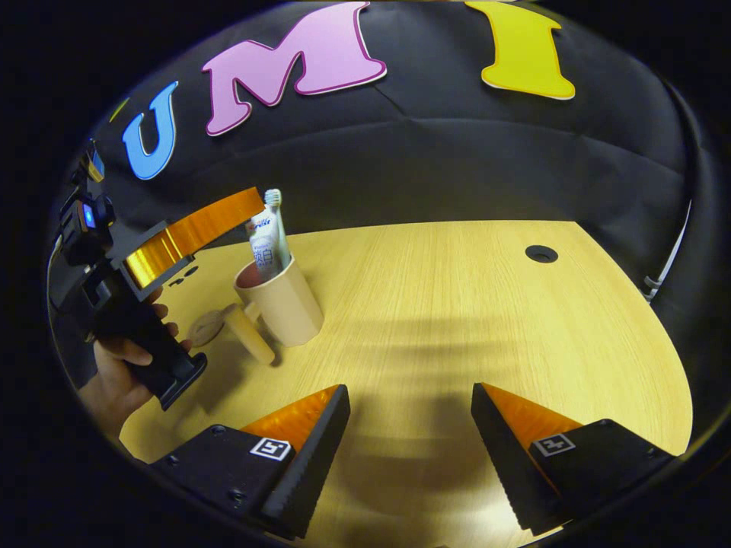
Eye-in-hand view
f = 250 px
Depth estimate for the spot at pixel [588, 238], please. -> Approximately 29.8 centimeters
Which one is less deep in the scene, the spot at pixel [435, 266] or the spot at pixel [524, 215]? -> The spot at pixel [435, 266]
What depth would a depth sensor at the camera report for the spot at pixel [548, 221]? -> Approximately 37.7 centimeters
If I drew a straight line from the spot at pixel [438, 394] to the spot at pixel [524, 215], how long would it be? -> Approximately 41.3 centimeters
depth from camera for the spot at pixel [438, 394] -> Approximately 17.3 centimeters
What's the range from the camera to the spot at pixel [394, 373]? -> Approximately 20.3 centimeters
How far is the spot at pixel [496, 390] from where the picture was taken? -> Approximately 11.0 centimeters
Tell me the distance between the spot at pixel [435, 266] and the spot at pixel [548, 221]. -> Approximately 28.7 centimeters
